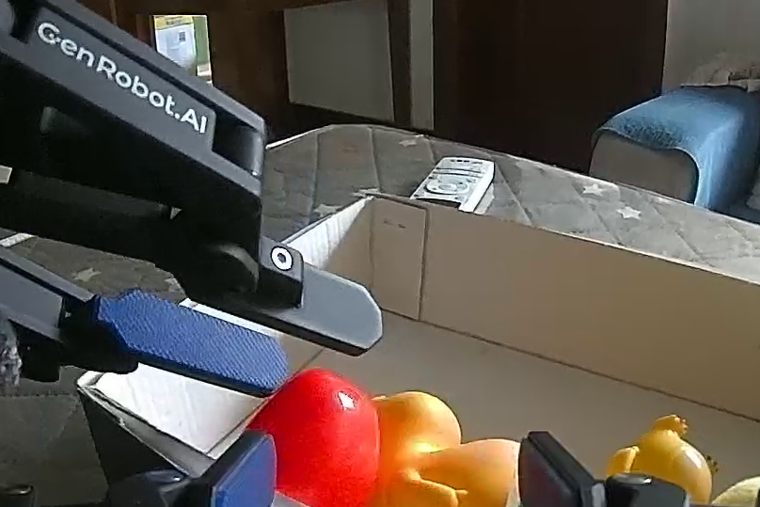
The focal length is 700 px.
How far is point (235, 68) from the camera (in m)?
2.927
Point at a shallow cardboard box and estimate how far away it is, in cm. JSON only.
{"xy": [632, 312], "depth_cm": 30.0}
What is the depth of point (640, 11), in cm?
200.2
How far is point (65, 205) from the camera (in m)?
0.116
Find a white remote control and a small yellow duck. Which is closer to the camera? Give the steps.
White remote control: at (453, 181), depth ~ 52.9 cm
Small yellow duck: at (665, 453), depth ~ 22.0 cm
Depths: 22.0 < 52.9
Closer: small yellow duck
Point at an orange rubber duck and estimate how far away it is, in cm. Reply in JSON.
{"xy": [444, 472], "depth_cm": 20.9}
